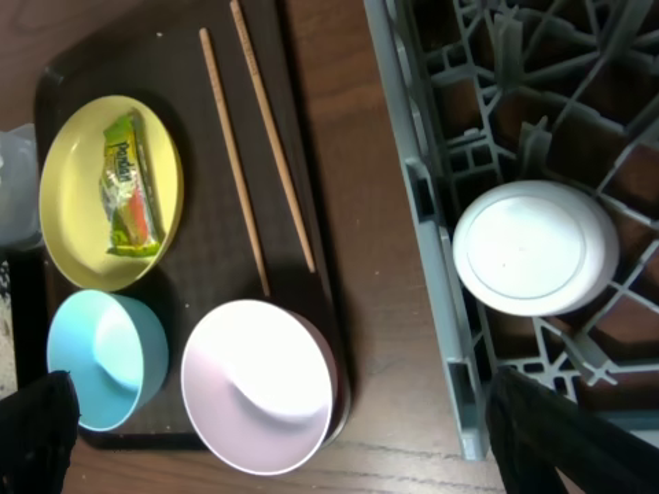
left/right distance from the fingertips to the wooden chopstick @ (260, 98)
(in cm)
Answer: 1.3 centimetres left.
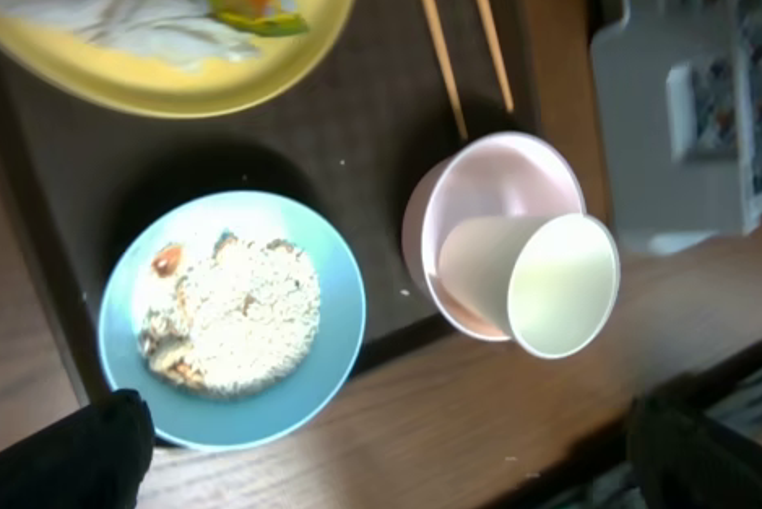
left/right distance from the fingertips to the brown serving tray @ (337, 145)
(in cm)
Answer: 2.9 centimetres left.
